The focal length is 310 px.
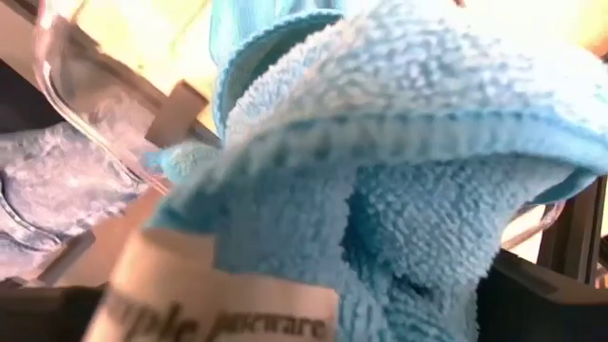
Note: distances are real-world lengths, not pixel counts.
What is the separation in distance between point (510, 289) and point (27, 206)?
65.1 centimetres

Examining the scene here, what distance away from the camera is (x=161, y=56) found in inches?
8.66

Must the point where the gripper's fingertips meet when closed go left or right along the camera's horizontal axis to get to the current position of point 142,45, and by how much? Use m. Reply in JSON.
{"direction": "left", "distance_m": 0.126}

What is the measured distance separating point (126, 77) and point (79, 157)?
1.093ft

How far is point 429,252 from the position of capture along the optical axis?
0.062 metres

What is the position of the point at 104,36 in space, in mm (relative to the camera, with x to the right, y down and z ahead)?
(-140, -95, 213)

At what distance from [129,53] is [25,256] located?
1.732 feet

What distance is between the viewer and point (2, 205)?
48.5 cm

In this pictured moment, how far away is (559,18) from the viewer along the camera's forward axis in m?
0.213

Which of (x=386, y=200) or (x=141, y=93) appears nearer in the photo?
(x=386, y=200)

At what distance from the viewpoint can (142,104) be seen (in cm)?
23.7

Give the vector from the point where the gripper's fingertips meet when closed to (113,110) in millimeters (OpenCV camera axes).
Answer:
(-162, -67, 131)

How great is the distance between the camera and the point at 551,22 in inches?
8.42

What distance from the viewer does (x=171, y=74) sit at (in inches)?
8.91

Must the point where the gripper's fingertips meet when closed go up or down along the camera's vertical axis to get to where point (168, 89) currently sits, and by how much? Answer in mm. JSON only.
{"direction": "up", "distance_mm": 81}

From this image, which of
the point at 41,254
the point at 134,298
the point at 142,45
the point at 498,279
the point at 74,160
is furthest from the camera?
the point at 41,254

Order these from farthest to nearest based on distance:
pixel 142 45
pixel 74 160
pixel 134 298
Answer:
pixel 74 160 > pixel 142 45 > pixel 134 298

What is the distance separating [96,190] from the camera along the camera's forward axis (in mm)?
488

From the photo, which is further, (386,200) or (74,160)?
(74,160)

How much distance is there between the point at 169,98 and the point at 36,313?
0.738 feet

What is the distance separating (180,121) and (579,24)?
0.300 meters

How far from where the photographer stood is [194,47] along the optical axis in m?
0.217

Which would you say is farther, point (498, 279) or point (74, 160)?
point (74, 160)

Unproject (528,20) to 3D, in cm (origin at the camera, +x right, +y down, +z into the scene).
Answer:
(15.5, -10.6, 21.2)

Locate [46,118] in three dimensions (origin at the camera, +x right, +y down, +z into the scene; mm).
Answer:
(-473, -99, 554)

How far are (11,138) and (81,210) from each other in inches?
7.11

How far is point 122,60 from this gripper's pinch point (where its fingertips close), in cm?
20.8
